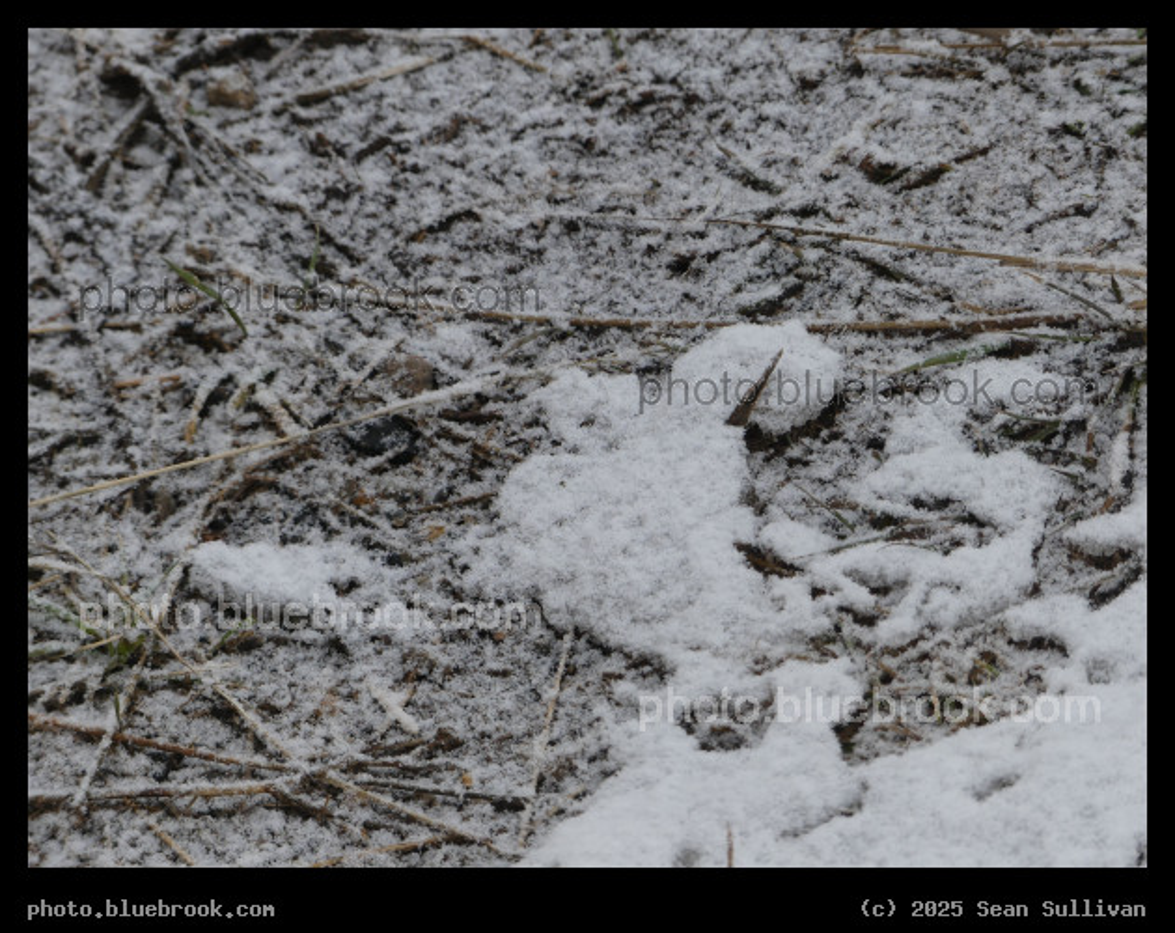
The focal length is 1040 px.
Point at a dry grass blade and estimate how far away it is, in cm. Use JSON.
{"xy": [271, 443], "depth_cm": 45.0}
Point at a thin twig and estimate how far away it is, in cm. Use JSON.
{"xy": [543, 741], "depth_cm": 38.8}
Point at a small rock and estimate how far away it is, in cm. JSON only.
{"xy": [385, 439], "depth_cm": 45.3}
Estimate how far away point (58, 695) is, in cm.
41.0
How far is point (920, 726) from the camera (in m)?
0.371
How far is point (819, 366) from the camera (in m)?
0.434
